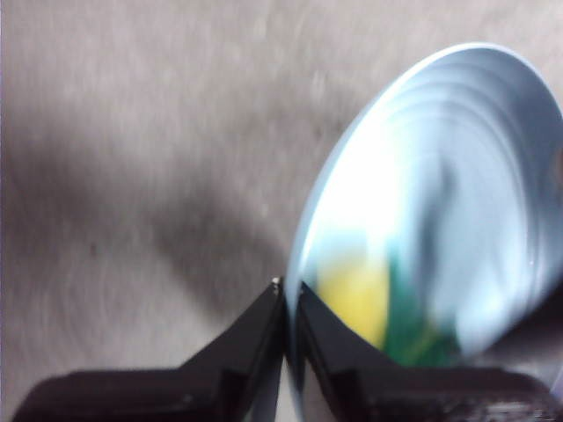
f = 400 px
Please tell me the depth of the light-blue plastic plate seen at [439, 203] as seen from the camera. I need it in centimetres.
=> 19 cm
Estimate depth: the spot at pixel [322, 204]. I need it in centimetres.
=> 15 cm
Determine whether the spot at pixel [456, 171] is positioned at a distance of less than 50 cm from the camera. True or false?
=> true
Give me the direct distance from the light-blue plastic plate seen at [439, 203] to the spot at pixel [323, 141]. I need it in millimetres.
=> 135 mm
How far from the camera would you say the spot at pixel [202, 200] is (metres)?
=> 0.26 m
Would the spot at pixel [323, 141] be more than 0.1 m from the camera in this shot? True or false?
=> true
